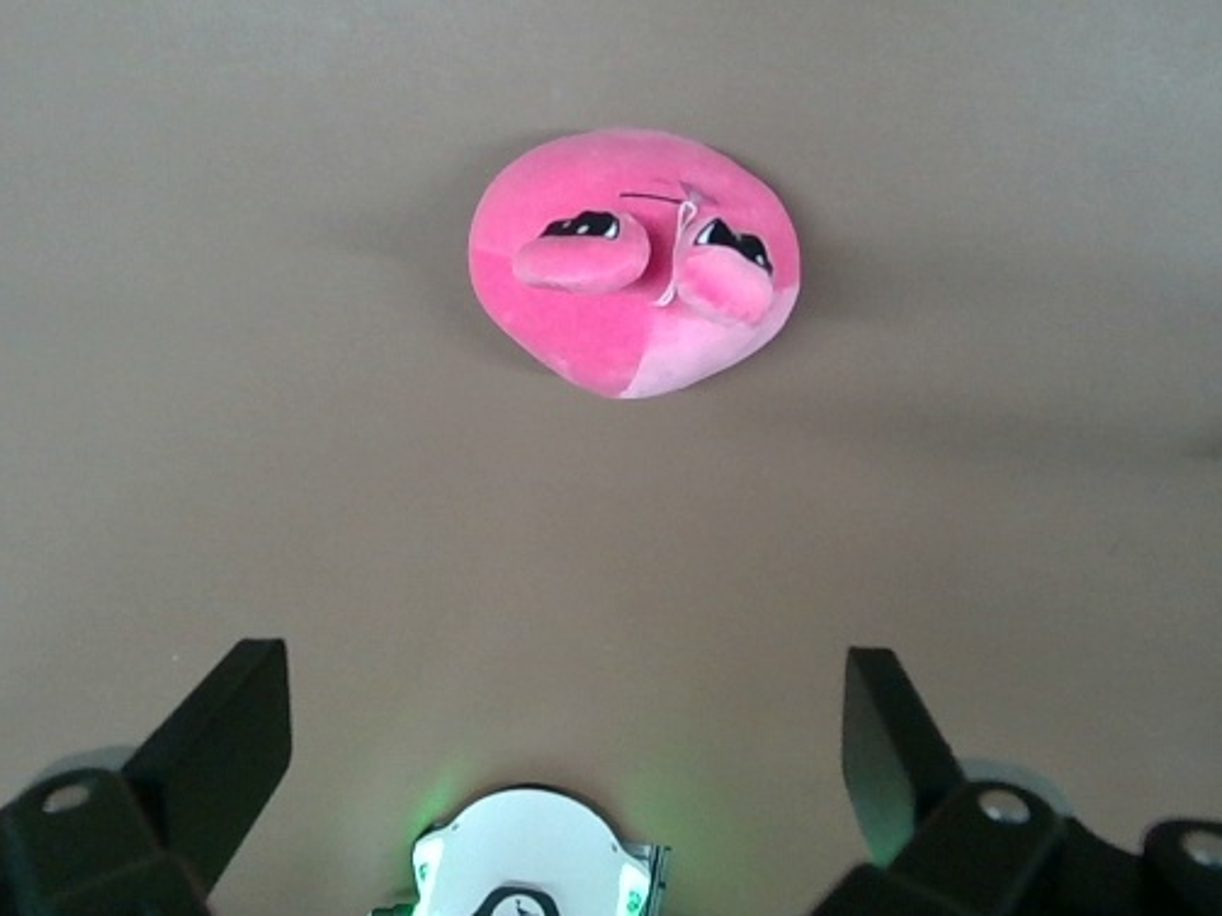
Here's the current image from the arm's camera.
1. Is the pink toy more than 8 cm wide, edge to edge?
Yes.
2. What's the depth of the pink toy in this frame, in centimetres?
42.1 cm.
